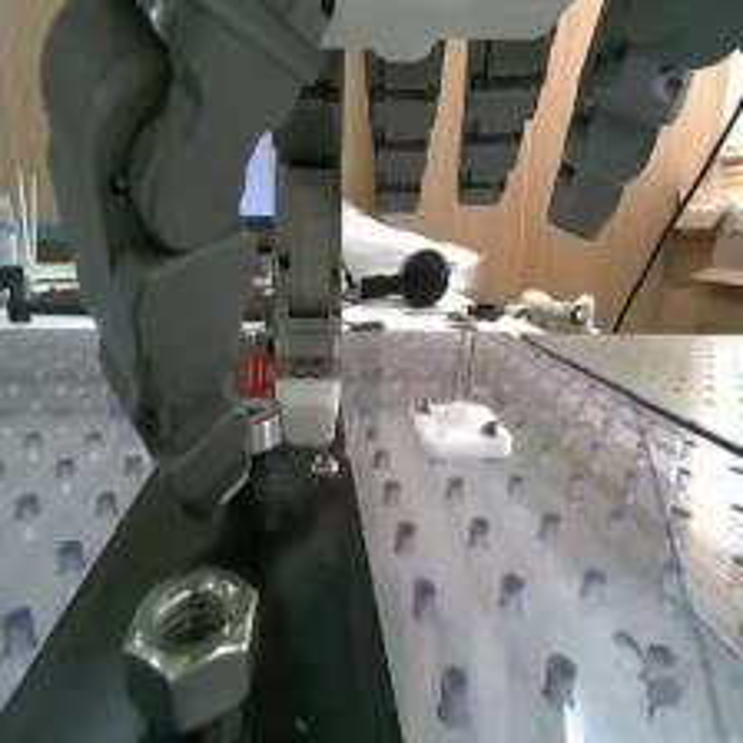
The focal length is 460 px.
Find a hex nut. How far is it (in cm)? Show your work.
Location: (194, 668)
Endpoints: (124, 644), (250, 655)
Apparent size = √((250 - 124)² + (655 - 644)²) = 126 px
Real size ≈ 1.9 cm
Depth = focal length · real size / apparent size = 460 · 1.9 / 126 = 6.9 cm
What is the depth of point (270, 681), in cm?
8.5
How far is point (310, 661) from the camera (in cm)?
9.0
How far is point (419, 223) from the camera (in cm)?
248.4
